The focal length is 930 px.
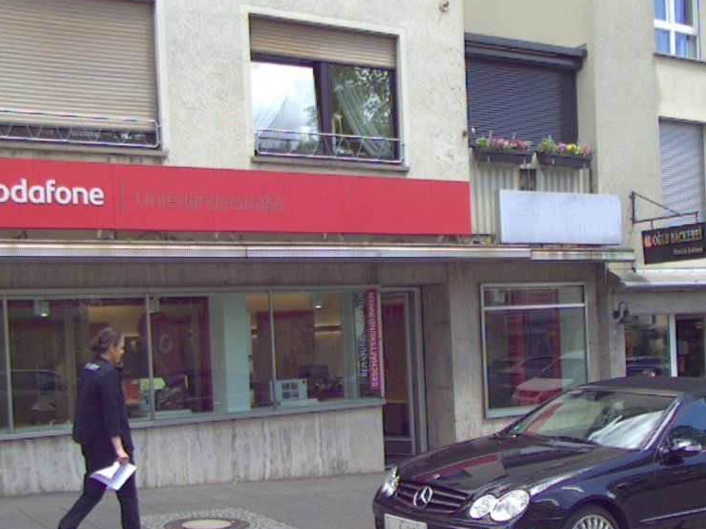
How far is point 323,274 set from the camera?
39.1ft

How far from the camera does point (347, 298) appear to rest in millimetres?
12881

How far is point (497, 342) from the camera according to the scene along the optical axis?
15.7 meters

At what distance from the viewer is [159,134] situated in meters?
10.7

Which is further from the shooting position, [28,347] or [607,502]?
[28,347]

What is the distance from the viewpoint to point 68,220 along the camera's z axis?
920 cm

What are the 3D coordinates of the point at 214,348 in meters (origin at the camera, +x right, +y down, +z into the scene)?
(-1.68, 0.97, 11.18)

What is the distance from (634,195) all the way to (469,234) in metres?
3.30

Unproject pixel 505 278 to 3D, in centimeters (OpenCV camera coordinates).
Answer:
(217, 21, 1362)

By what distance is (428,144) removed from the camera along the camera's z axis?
12.9 m

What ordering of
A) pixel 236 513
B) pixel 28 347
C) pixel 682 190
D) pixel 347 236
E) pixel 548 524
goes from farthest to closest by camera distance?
1. pixel 682 190
2. pixel 28 347
3. pixel 347 236
4. pixel 236 513
5. pixel 548 524

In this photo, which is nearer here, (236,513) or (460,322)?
(236,513)

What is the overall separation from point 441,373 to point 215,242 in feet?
14.5

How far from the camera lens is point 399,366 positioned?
15.9m

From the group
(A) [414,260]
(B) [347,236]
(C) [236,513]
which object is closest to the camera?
(C) [236,513]

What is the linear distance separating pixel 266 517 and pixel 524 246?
5785 millimetres

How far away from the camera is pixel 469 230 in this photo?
526 inches

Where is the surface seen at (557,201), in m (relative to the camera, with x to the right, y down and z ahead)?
(2.89, -0.85, 13.68)

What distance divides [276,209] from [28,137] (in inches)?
108

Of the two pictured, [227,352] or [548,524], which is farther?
[227,352]

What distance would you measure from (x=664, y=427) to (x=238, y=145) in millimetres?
5670

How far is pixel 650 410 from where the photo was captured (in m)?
8.72

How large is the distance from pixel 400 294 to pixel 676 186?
215 inches
